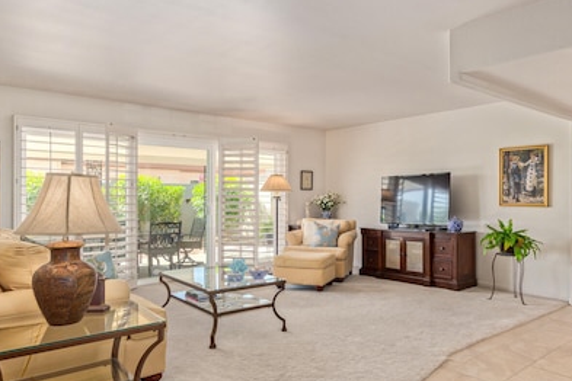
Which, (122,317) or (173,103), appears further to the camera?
(173,103)

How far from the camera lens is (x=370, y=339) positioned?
3.62 m

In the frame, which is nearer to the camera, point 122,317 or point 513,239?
point 122,317

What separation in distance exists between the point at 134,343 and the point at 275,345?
1124mm

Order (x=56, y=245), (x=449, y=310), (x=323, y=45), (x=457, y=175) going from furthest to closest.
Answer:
(x=457, y=175)
(x=449, y=310)
(x=323, y=45)
(x=56, y=245)

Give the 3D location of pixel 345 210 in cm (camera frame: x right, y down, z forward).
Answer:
(104, 34, 754)

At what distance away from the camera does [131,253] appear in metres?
5.80

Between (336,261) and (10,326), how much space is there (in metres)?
4.02

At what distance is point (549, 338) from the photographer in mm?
3535

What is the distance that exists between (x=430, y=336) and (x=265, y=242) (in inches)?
147

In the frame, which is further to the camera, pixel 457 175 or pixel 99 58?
pixel 457 175

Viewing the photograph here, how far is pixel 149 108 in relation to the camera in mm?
6058

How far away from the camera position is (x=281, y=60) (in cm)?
393

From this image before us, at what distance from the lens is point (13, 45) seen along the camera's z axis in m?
3.79

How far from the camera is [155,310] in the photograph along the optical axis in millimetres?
2942

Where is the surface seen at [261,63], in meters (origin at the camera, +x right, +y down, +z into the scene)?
(-0.20, -1.12, 4.03)

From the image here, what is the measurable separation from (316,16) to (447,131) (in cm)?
369

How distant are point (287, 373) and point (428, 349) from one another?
3.75 ft

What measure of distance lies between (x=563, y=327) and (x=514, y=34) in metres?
2.73

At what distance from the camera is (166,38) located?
348 centimetres

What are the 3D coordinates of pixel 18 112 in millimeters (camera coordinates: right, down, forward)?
(-2844, -832, 5215)

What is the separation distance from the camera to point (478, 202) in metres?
5.65

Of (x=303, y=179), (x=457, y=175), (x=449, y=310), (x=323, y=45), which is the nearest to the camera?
(x=323, y=45)
